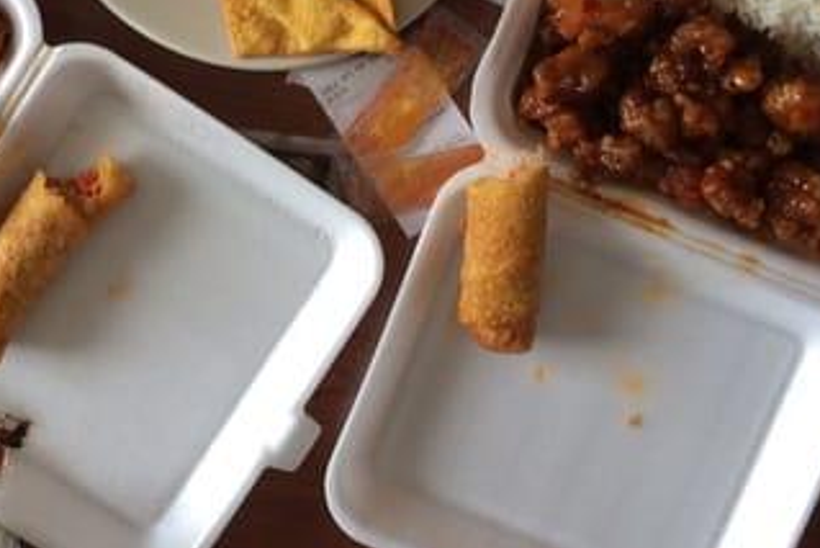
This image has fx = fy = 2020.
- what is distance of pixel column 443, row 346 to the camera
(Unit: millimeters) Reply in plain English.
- Pixel column 443, row 346 sits about 858 mm away.
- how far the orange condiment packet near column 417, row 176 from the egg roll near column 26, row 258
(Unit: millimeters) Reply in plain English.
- About 167 mm.
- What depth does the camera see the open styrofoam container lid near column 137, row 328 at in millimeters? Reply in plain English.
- About 857 mm.
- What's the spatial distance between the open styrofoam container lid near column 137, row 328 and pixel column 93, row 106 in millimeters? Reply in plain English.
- Roughly 96 mm.
